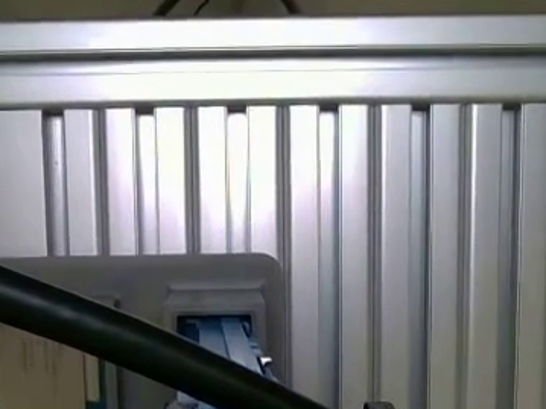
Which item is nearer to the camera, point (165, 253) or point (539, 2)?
point (165, 253)

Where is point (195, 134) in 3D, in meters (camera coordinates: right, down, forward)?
(-0.034, -0.030, 0.264)

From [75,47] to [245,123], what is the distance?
0.080 metres

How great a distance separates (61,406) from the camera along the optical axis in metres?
0.236

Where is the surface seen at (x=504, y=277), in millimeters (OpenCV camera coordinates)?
(104, 33, 273)

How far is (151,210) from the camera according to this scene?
26.1cm

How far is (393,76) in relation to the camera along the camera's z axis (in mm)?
271

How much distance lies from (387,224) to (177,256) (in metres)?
0.093

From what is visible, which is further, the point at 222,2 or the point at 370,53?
the point at 222,2

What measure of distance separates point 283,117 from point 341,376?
0.117m

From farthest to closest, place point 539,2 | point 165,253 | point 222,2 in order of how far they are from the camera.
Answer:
1. point 539,2
2. point 222,2
3. point 165,253

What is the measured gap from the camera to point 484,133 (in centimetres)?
27.4

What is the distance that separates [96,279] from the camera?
251 mm

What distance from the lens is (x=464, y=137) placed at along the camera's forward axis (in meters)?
0.273

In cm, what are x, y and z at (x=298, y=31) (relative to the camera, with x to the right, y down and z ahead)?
(1.1, -7.4, 26.8)

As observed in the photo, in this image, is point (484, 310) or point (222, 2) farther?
point (222, 2)

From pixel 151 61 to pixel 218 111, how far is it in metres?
0.036

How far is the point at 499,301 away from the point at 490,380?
3.6 cm

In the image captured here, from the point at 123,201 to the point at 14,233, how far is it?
0.165 feet

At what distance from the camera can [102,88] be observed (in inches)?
10.30

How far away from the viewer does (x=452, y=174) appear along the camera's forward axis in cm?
27.2

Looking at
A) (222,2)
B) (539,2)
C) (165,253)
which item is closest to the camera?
(165,253)

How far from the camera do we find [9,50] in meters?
0.258
